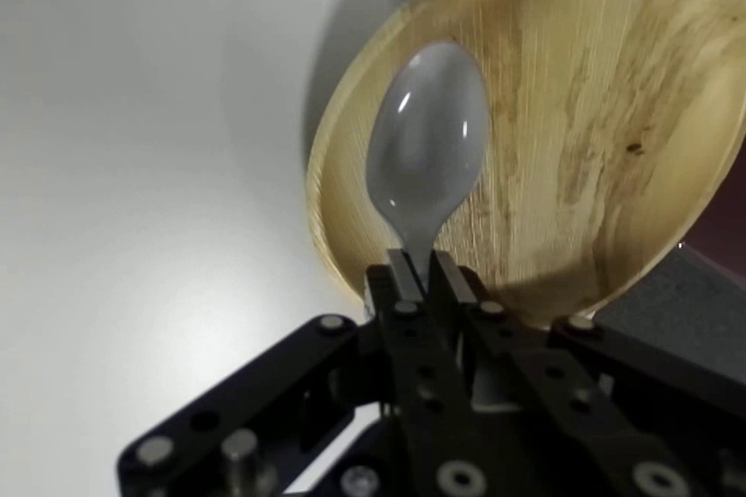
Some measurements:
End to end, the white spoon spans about 0.059 meters.
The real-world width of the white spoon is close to 0.038 meters.
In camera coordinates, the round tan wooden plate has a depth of 0.290 meters.
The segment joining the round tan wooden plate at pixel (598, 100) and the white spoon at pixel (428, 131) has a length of 0.179 meters.
